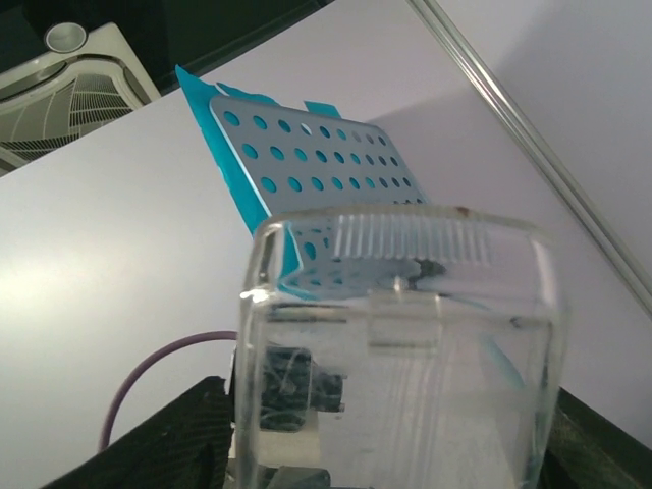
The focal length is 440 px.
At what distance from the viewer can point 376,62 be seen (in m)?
0.80

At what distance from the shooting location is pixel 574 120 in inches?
26.37

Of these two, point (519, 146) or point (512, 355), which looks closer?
point (512, 355)

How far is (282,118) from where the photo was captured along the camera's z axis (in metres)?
0.55

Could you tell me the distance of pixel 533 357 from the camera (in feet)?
0.21

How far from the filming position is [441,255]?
0.07 metres

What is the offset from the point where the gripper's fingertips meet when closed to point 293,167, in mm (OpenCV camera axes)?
(-46, -121, 407)

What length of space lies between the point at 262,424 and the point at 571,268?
2.599ft

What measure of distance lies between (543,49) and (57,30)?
1708 millimetres

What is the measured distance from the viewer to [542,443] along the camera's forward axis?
7.1 centimetres

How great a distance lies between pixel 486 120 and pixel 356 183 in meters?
0.36

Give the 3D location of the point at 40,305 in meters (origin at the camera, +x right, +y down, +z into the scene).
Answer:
(-0.417, 0.089, 0.680)

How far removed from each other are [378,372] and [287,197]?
0.40 metres

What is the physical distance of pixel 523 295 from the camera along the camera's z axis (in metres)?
0.06

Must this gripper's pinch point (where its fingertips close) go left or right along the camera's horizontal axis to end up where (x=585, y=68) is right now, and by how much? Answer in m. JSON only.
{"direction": "right", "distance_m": 0.368}

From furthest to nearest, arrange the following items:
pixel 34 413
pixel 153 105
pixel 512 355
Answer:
pixel 153 105 → pixel 34 413 → pixel 512 355

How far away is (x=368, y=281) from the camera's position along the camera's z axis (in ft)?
0.21

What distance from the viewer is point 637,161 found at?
606mm

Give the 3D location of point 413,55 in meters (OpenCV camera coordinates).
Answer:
(0.164, -0.352, 0.805)

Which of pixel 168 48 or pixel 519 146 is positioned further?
pixel 168 48

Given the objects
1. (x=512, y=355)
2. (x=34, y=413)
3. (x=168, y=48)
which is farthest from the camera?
(x=168, y=48)

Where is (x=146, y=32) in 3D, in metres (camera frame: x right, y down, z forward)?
(-0.700, -0.833, 1.788)

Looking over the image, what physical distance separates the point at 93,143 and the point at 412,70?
558 mm

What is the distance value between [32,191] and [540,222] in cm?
83.7

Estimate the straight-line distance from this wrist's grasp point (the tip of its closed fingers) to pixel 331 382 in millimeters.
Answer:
31

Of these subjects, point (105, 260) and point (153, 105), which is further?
point (153, 105)

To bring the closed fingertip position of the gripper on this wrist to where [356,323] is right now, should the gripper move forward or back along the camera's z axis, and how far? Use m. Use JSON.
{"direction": "back", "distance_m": 0.029}
